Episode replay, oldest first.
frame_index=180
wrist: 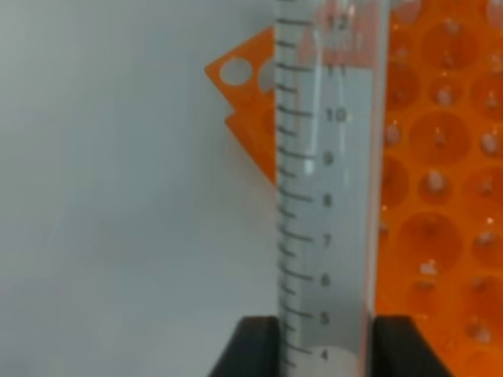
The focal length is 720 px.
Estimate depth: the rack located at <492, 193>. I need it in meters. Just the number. 0.31
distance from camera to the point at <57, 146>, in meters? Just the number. 0.42
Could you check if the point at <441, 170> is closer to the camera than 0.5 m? yep
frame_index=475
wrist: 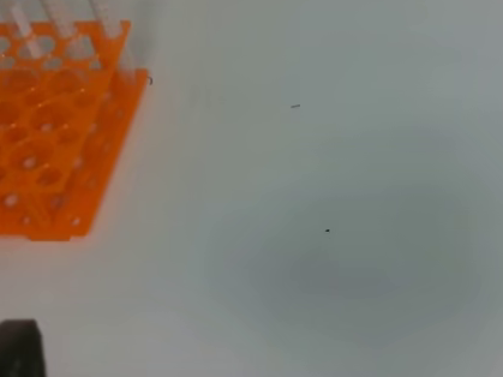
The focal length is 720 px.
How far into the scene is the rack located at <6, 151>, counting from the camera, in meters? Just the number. 0.48
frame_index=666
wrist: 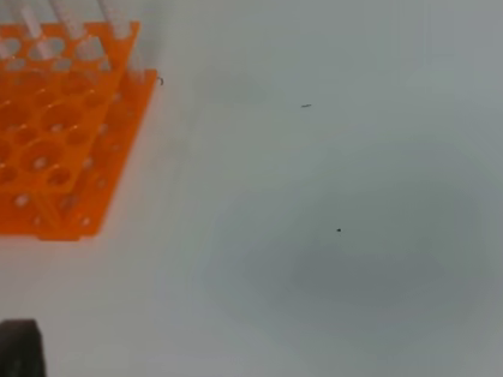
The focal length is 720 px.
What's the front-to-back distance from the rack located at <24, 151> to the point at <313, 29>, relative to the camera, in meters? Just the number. 0.13
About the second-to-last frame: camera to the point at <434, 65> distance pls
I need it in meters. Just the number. 0.56
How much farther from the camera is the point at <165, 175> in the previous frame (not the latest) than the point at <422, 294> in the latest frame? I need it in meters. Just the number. 0.10
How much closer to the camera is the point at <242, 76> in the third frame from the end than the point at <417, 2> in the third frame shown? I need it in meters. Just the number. 0.24
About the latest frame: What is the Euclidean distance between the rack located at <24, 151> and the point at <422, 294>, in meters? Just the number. 0.27
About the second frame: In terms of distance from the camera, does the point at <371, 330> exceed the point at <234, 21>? nope
